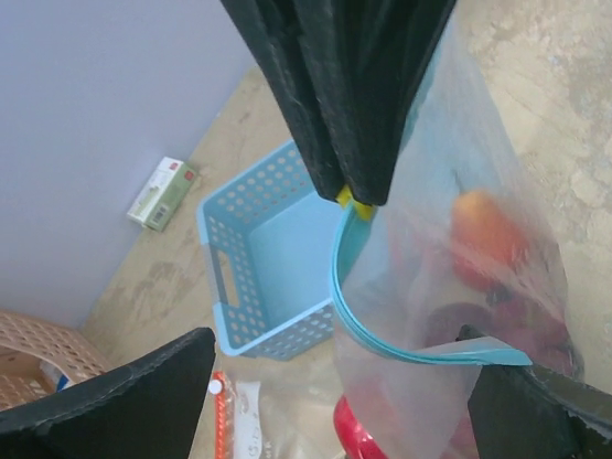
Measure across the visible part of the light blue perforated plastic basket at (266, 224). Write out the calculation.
Physical span ≈ 22.8 cm
Edge pixels: (260, 162), (293, 356)
Span in the image = √((293 - 260)² + (356 - 162)²) = 197 px
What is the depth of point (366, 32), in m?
0.101
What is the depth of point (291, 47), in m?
0.105
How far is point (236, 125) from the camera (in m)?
0.687
